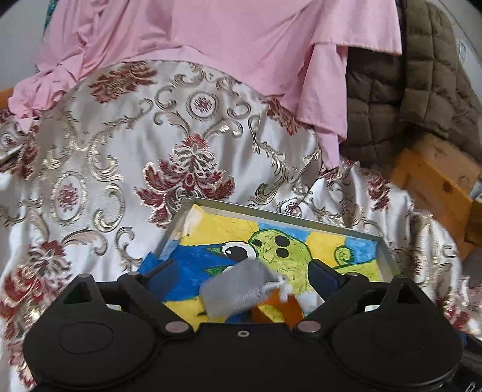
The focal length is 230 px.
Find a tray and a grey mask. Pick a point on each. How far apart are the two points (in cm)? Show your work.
Tray: at (307, 221), depth ≈ 37.2 cm
Grey mask: at (238, 289), depth ≈ 21.6 cm
Gap in the image plane ≈ 12.7 cm
Depth gap = 37.2 − 21.6 = 15.6 cm
Total distance = √(gap in the image plane² + depth gap²) = √(12.7² + 15.6²) = 20.1 cm
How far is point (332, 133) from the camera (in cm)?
51.5
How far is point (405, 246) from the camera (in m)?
0.34
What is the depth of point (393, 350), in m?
0.04
